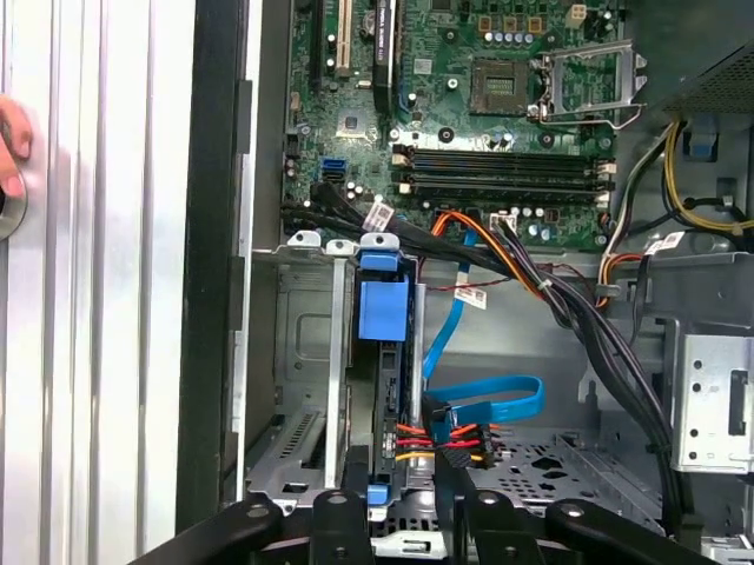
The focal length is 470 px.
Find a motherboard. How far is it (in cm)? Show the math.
Position in the image: (430, 106)
Edges: (287, 110), (615, 127)
Size in pixels = √((615 - 287)² + (127 - 110)²) = 328 px
Physical size ≈ 24.4 cm
Distance from the camera = focal length · physical size / size in pixels = 470 · 24.4 / 328 = 35.0 cm
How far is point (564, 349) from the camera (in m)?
0.364
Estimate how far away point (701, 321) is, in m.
0.240
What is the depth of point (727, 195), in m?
0.348
